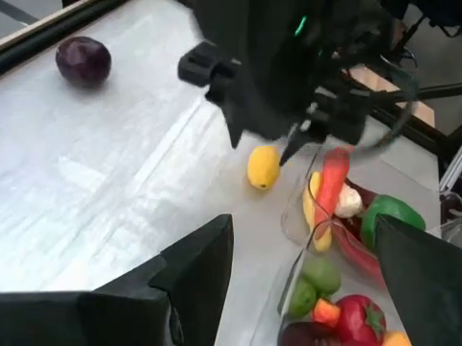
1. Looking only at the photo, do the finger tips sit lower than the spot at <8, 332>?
no
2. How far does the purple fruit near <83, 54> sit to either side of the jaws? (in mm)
left 265
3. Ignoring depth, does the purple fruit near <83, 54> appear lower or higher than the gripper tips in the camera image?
higher
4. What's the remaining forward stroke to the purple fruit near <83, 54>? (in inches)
13.4
